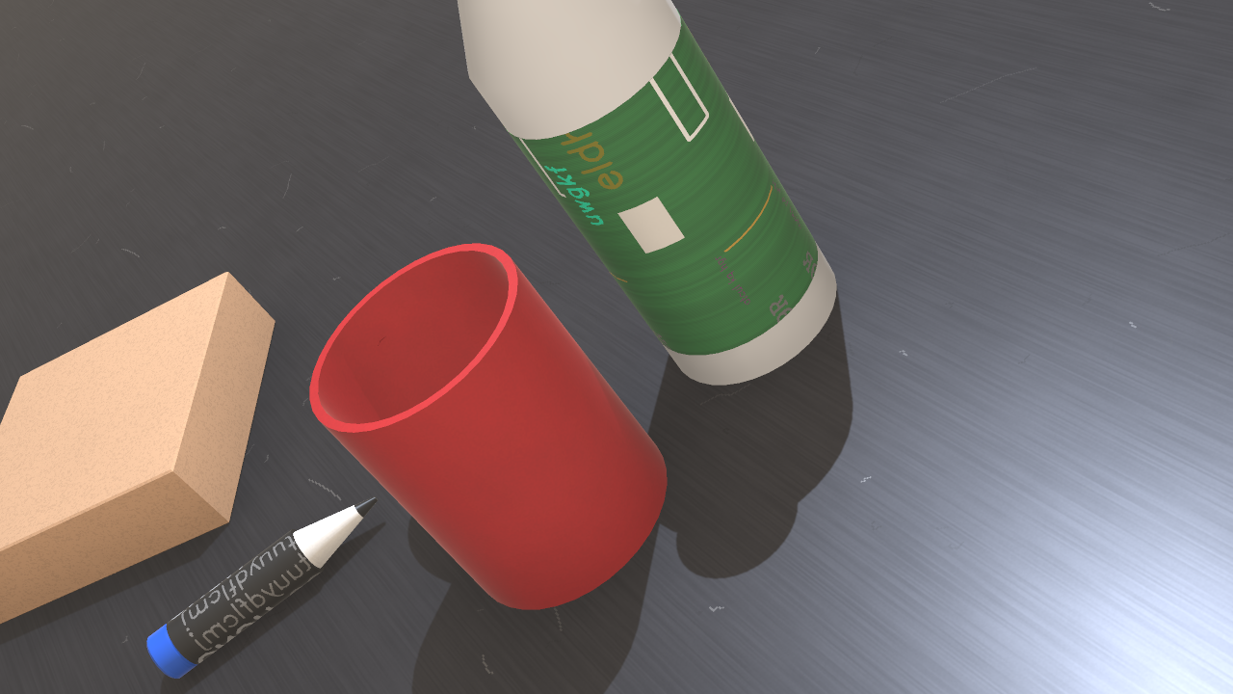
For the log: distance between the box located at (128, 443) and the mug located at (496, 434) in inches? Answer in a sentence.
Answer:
The vector from the box located at (128, 443) to the mug located at (496, 434) has a length of 9.4 in.
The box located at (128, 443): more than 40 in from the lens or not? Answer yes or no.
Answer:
No.
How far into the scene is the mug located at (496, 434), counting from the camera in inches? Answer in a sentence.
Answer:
The camera is separated from the mug located at (496, 434) by 16.2 in.
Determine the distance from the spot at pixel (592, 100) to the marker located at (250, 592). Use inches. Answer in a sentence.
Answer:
The segment joining the spot at pixel (592, 100) and the marker located at (250, 592) has a length of 8.7 in.
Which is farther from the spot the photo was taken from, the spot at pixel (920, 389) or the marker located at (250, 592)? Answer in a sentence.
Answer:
Of the spot at pixel (920, 389) and the marker located at (250, 592), the one sitting further away is the marker located at (250, 592).
